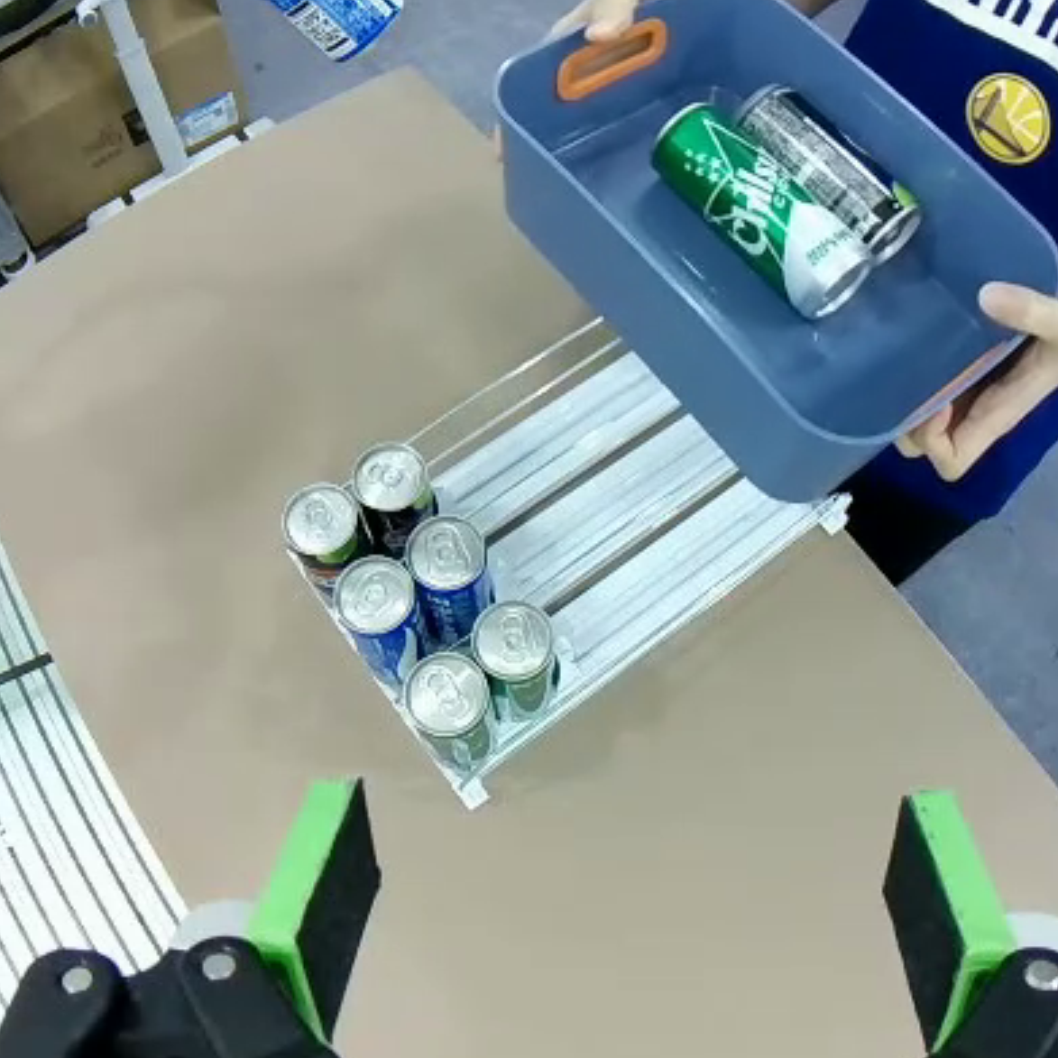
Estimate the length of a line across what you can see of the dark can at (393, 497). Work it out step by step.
True size ≈ 4.5 cm
Edge pixels: (366, 510), (428, 483)
Size in the image = √((428 - 366)² + (510 - 483)²) = 68 px
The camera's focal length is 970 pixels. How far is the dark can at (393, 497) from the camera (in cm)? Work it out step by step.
Depth = focal length · true size / size in the image = 970 · 4.5 / 68 = 64.2 cm
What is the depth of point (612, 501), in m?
0.781
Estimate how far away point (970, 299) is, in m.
0.519
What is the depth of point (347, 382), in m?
0.813
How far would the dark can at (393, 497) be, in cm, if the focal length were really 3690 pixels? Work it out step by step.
Depth = focal length · true size / size in the image = 3690 · 4.5 / 68 = 244.2 cm
